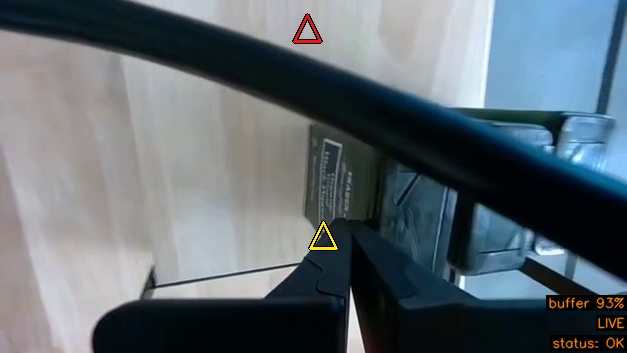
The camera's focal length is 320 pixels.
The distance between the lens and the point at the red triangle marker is 0.158 m.
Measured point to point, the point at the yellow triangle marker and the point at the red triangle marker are 0.113 m apart.
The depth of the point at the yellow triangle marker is 0.090 m.
